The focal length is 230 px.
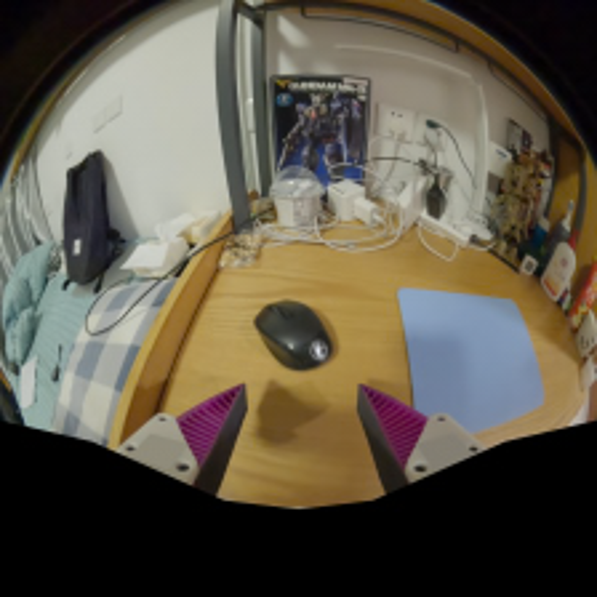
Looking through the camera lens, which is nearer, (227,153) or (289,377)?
(289,377)

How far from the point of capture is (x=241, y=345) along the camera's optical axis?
26.5cm

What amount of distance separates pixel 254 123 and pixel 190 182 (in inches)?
11.58

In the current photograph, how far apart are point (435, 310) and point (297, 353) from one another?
204mm

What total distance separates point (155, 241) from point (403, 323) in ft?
1.960

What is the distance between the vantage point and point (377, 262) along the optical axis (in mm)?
357

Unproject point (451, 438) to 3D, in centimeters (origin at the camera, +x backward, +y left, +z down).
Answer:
(-7.2, -6.9, 6.3)

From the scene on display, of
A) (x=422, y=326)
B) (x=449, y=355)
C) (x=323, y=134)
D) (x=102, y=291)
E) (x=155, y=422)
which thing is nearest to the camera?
(x=155, y=422)

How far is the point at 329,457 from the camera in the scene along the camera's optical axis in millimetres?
177

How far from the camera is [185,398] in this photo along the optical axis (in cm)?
21.9

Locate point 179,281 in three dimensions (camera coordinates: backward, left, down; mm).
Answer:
(-276, 155, -22)

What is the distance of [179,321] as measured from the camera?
0.263 meters

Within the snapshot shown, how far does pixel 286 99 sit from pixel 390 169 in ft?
0.967

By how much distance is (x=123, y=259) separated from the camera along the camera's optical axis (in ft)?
2.097

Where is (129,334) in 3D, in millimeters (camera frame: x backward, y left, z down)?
(-294, 269, 58)

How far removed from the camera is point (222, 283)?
0.337m

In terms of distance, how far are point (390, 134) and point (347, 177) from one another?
0.534ft

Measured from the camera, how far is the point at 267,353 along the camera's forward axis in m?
0.257

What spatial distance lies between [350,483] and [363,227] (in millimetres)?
413

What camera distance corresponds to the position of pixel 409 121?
363 mm

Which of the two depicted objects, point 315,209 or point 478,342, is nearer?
point 478,342

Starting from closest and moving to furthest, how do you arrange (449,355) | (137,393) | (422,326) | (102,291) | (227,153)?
(137,393) < (449,355) < (422,326) < (227,153) < (102,291)

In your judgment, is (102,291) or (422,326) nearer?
(422,326)
